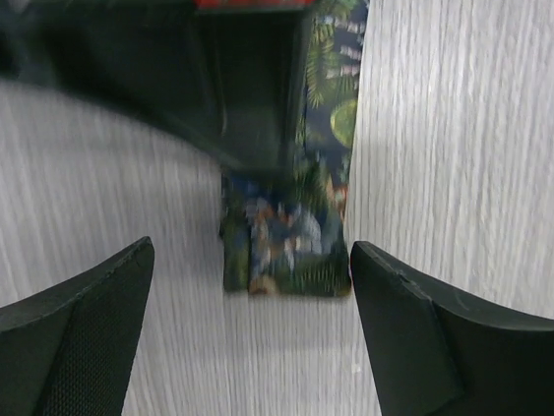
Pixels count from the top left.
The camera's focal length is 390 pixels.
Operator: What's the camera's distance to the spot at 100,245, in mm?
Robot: 166
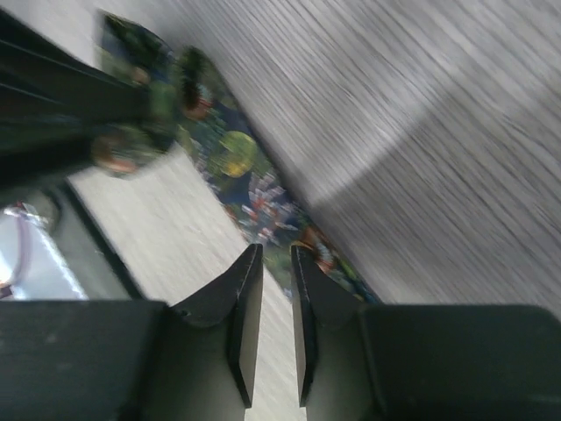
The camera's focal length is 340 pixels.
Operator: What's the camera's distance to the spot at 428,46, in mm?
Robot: 102
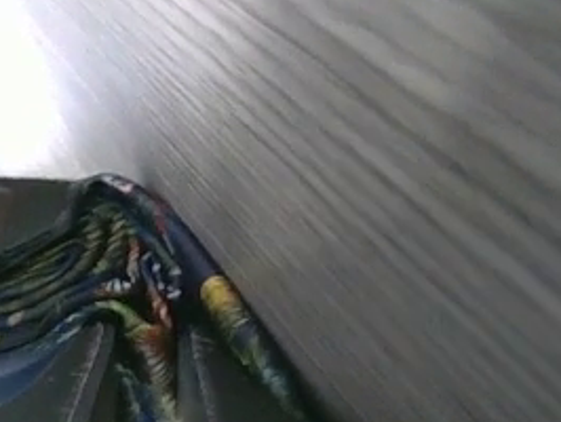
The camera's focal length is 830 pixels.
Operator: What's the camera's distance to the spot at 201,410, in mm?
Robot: 111
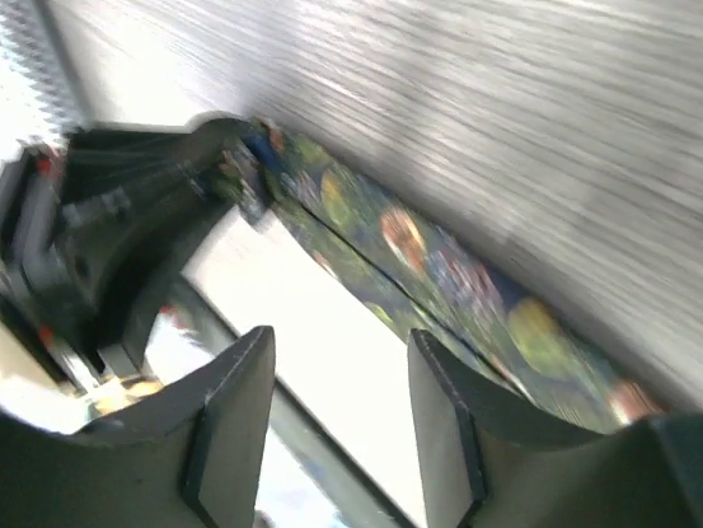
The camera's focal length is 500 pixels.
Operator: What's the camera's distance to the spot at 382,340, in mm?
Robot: 250
